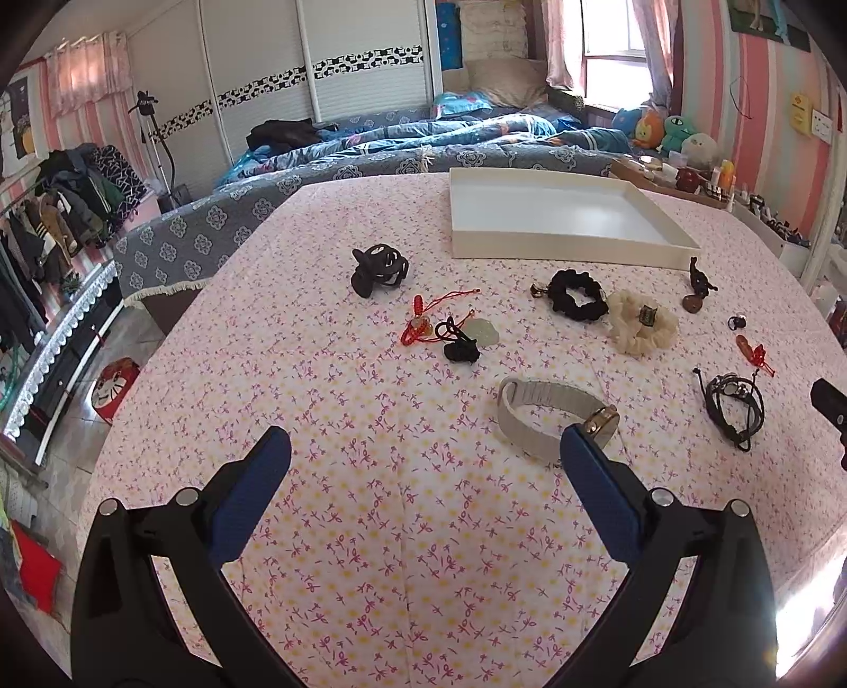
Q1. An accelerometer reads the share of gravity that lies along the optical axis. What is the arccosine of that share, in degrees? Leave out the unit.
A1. 44

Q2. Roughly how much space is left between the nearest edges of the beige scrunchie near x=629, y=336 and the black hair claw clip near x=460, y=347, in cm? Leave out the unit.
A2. 11.3

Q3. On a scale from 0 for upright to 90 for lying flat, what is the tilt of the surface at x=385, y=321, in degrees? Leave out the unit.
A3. 90

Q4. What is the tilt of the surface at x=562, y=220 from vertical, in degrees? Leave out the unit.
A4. 89

